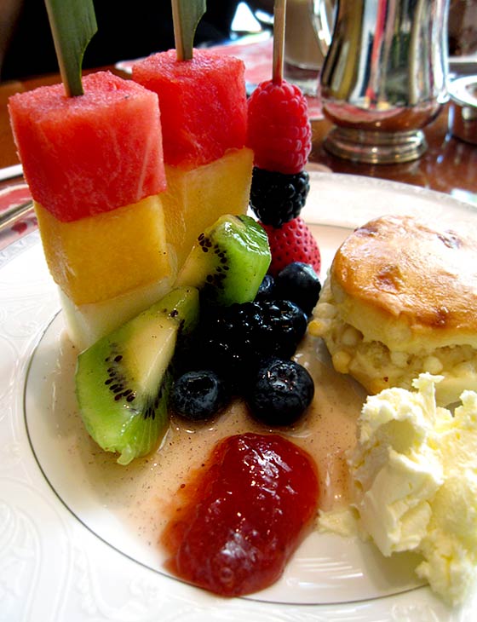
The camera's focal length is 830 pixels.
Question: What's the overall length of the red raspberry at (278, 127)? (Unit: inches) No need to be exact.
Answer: 1 in.

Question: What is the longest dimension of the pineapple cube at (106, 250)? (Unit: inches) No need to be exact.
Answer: 1 in.

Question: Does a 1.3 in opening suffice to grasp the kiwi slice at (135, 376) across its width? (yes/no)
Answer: Yes.

